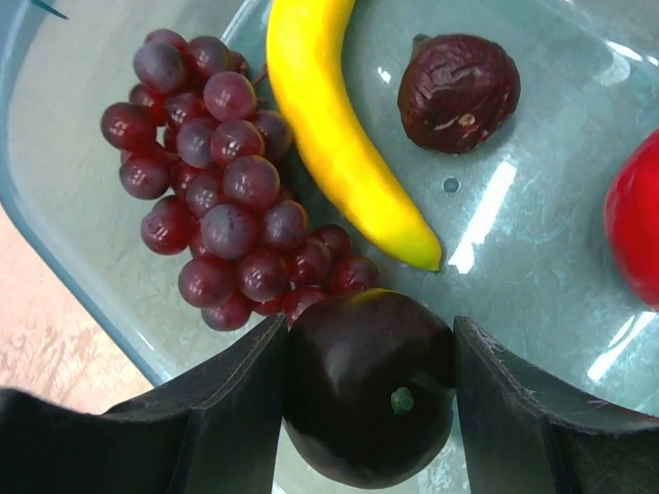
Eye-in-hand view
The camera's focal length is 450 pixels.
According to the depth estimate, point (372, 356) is 11.4 cm from the camera.
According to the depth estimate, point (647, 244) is 13.2 cm from the camera.
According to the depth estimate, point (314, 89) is 19.7 cm from the camera.
